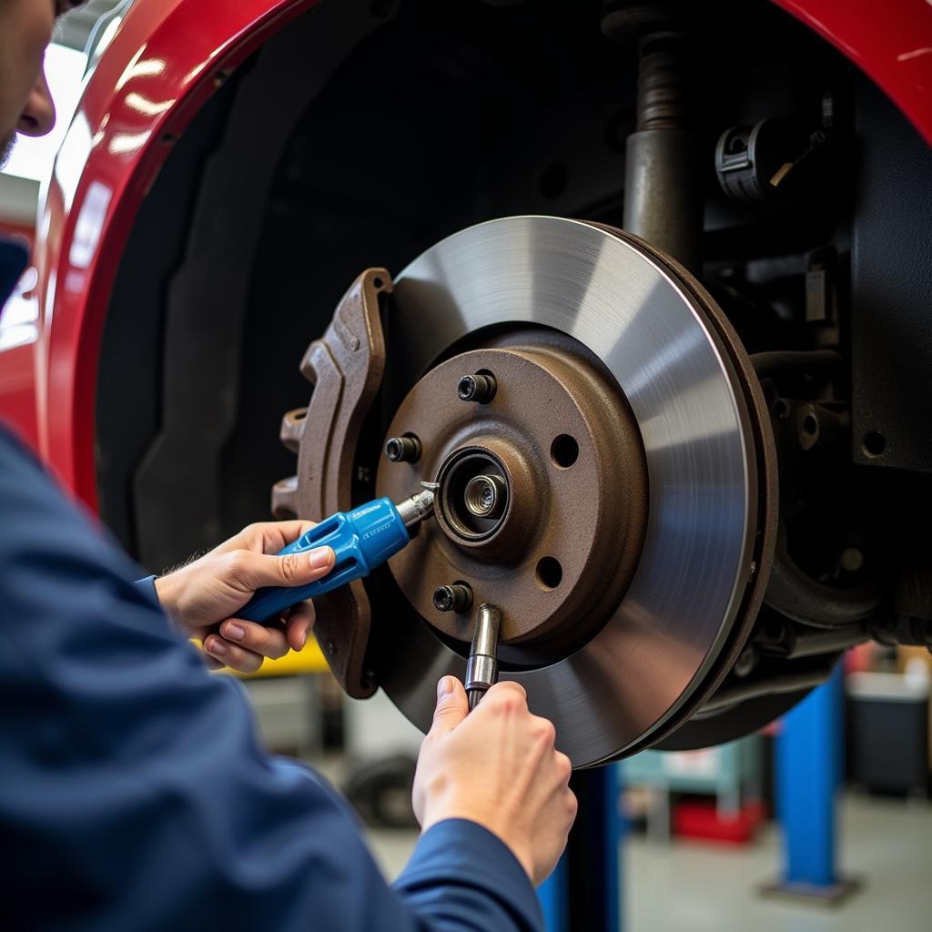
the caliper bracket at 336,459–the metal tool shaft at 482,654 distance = 163 millimeters.
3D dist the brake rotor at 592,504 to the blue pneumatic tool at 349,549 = 146 millimeters.
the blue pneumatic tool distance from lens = 951 millimeters.
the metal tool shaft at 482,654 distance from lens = 906 millimeters.
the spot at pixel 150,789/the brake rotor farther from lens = The brake rotor.
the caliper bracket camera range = 1001 millimeters.
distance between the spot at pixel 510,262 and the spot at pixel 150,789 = 419 millimeters.
